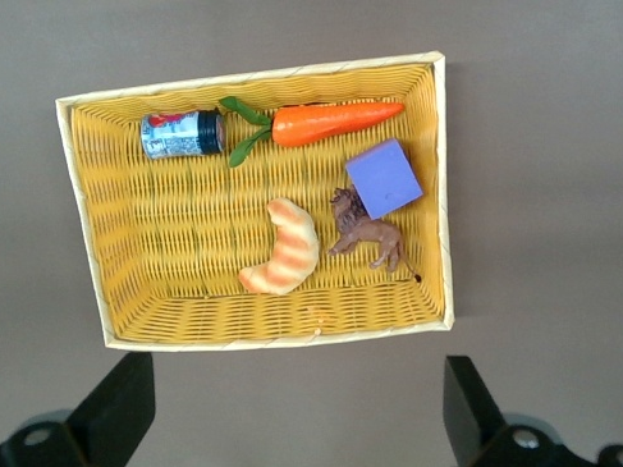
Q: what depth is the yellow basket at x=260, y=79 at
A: 485 millimetres.
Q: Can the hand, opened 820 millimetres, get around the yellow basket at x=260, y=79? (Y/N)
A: Y.
